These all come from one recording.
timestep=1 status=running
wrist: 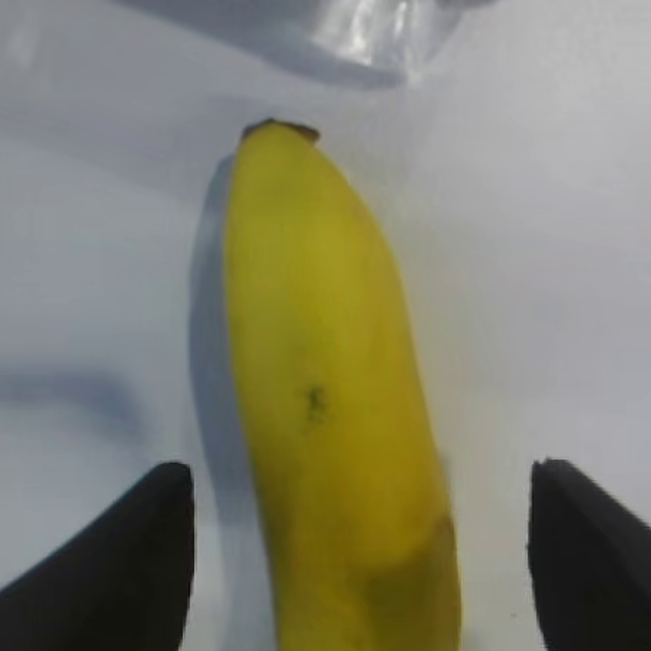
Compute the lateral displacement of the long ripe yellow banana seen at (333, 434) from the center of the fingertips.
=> left by 0.005 m
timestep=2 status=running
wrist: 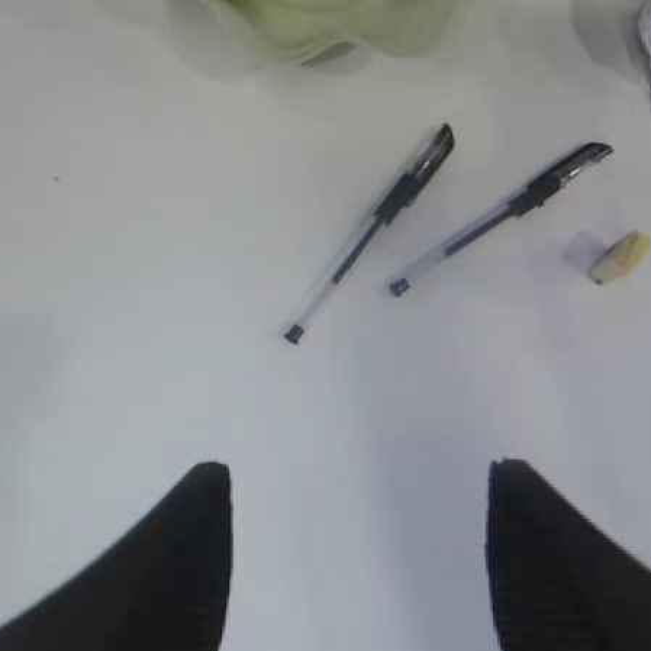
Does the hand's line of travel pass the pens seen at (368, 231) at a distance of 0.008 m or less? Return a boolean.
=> false
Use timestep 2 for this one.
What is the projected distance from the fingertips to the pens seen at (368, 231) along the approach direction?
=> 0.279 m
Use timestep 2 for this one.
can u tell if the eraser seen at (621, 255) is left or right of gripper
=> right
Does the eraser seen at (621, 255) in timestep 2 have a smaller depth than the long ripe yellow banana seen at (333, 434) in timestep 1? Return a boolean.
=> false
